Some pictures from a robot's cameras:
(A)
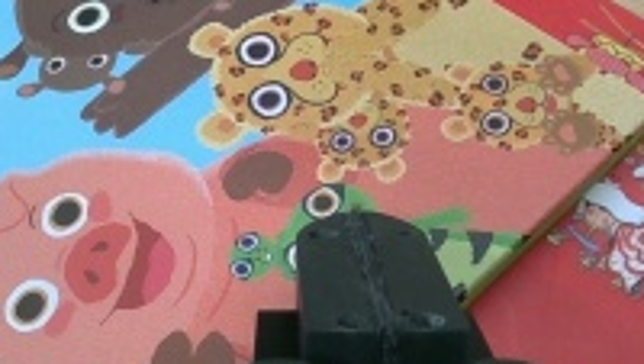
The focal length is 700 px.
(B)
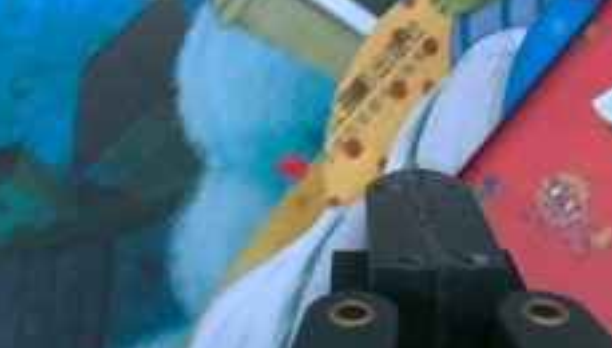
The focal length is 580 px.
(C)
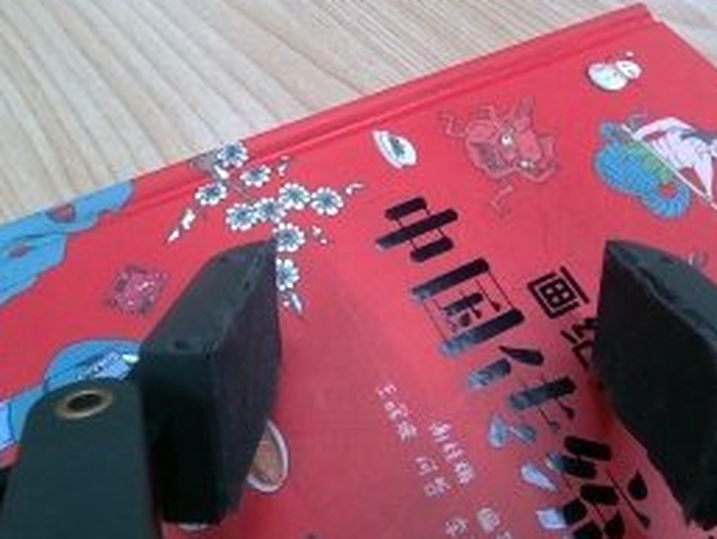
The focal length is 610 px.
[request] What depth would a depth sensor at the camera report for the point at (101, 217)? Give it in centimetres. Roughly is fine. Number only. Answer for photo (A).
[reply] 13
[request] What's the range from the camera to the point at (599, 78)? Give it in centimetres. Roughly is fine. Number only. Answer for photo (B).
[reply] 12
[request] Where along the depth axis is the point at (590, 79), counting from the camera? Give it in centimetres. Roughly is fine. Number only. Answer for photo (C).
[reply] 14
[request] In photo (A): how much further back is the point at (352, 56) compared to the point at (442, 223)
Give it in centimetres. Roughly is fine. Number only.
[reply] 2
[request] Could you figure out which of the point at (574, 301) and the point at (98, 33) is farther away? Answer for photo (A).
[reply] point at (98, 33)
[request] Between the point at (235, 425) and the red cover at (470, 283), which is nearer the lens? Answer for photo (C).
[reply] point at (235, 425)
